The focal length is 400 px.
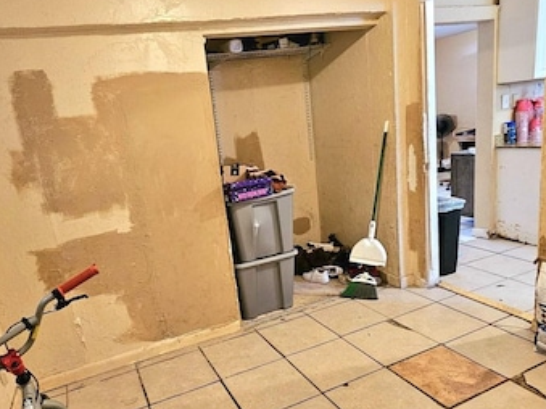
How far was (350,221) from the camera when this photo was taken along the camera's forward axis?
11.5ft

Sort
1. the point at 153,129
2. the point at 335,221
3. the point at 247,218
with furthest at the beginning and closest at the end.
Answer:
the point at 335,221 → the point at 247,218 → the point at 153,129

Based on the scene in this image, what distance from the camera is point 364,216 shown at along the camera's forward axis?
3.32 m

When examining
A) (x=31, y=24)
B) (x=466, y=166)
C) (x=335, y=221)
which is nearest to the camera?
(x=31, y=24)

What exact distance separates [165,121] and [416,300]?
2.10 m

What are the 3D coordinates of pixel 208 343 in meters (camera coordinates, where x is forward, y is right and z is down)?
(2.48, -0.43, 0.91)

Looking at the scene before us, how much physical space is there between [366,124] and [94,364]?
8.21 ft

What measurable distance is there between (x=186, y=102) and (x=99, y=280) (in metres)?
1.16

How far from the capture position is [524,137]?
3.71m

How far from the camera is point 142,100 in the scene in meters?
2.21

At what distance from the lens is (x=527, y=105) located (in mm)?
3686

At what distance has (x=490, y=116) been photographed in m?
3.88

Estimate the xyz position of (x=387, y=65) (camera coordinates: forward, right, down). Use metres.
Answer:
(2.86, 0.75, -0.93)

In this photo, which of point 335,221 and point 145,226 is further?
point 335,221

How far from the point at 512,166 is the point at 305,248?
2.01 m

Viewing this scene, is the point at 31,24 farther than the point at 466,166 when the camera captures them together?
No

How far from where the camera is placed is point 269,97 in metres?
3.52

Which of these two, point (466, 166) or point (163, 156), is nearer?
point (163, 156)

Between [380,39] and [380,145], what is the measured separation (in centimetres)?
71

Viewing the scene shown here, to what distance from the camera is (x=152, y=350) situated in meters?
2.37

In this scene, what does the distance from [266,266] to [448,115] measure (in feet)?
17.3

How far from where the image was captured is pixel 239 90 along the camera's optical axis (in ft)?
11.2

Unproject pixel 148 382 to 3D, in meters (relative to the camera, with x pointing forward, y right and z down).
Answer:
(2.11, -0.71, 1.01)
